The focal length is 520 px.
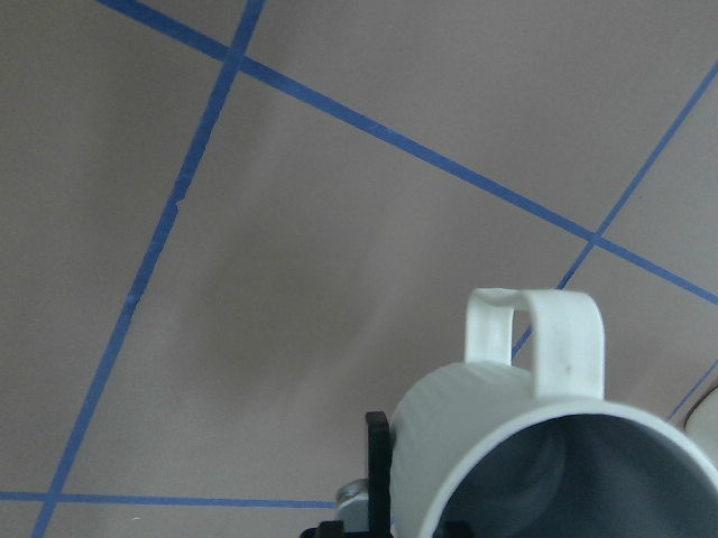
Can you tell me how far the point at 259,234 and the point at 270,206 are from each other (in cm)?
2.3

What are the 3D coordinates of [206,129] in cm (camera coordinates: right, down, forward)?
(-9.9, -9.3, 33.9)

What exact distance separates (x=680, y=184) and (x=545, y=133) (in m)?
0.20

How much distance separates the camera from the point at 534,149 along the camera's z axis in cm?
44.5

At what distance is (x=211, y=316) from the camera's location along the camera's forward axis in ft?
1.34

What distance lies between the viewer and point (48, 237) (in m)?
0.34

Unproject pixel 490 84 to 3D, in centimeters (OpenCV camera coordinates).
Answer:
(10.0, -14.3, 39.9)

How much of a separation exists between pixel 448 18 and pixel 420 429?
29.4 cm

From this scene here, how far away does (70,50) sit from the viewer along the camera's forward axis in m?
0.29

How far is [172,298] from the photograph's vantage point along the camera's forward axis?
0.39 metres

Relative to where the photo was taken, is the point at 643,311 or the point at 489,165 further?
the point at 643,311

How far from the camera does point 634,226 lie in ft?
1.79

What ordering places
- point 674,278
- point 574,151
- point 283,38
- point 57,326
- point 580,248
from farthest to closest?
point 674,278 > point 580,248 > point 574,151 > point 57,326 > point 283,38

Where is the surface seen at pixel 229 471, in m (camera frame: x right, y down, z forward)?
(-0.126, 0.193, 0.505)

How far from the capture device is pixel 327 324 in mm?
458

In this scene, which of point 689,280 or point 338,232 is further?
point 689,280

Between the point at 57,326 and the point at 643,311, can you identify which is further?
the point at 643,311

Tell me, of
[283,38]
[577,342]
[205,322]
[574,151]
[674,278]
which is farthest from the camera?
[674,278]

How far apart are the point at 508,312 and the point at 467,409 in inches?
2.14

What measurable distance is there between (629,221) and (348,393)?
33.8 cm

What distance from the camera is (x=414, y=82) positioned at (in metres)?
0.38

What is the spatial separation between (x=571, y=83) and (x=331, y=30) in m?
0.21

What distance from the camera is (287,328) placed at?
0.45 meters
